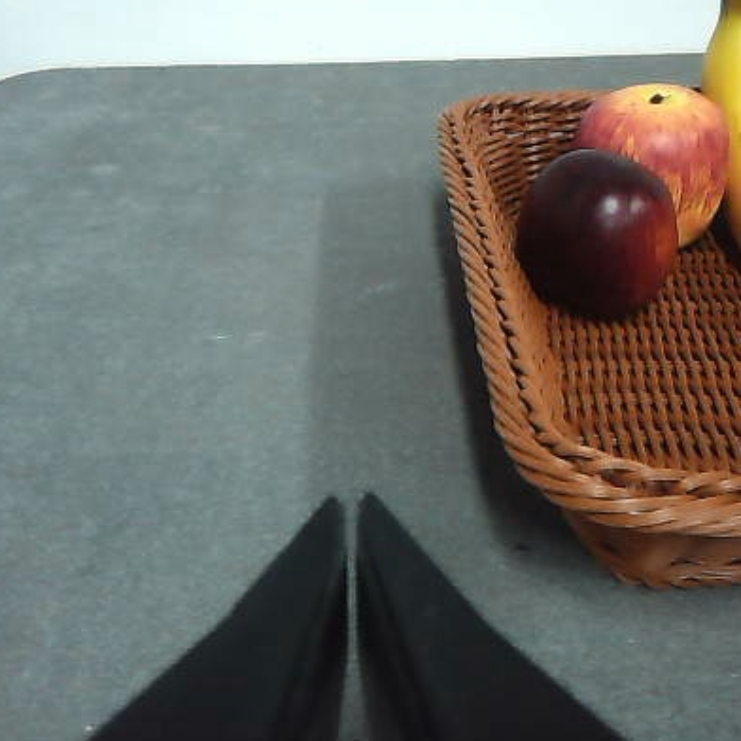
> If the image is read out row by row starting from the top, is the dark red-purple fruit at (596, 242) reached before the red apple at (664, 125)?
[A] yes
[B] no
[B] no
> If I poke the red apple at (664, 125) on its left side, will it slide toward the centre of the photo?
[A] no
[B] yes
[A] no
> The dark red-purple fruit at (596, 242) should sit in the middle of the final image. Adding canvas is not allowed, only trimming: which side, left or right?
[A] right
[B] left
[B] left
